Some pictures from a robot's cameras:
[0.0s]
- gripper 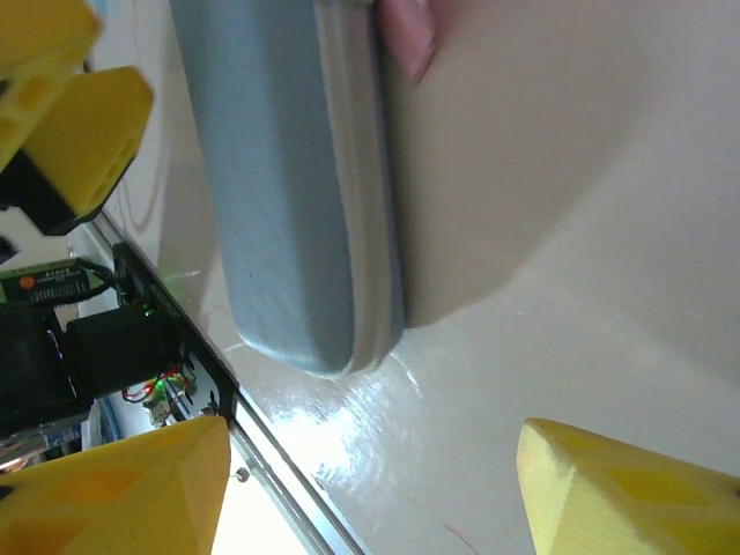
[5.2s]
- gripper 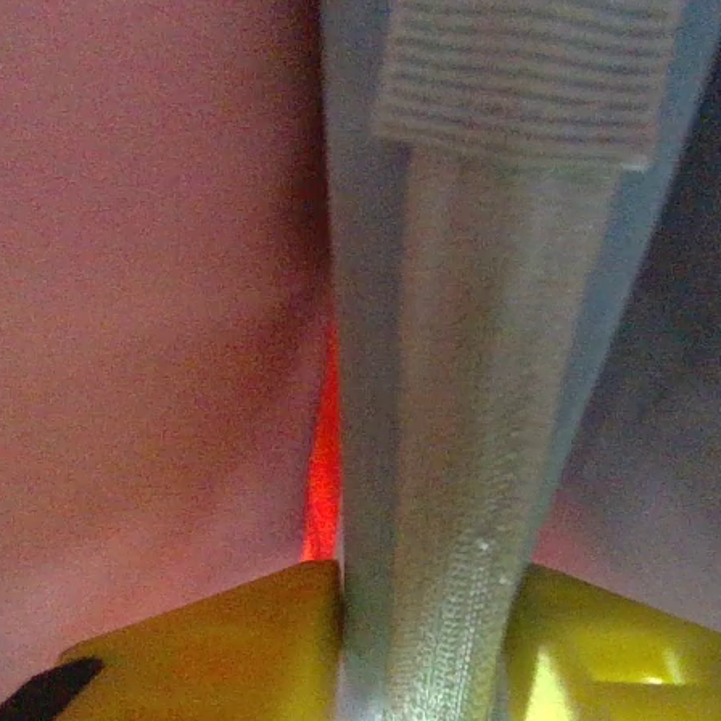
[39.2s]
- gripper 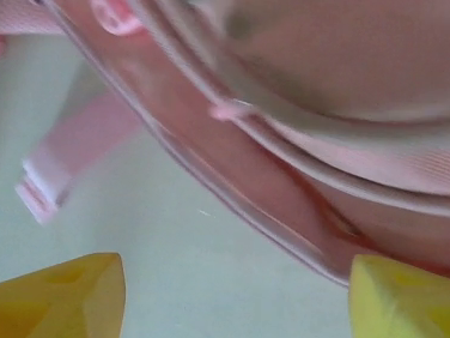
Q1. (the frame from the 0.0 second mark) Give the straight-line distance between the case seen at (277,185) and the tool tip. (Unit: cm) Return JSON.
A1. {"answer_cm": 8.6}

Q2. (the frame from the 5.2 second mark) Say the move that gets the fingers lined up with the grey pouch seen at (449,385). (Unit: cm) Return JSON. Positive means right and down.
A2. {"right_cm": 0.2, "down_cm": -4.1}

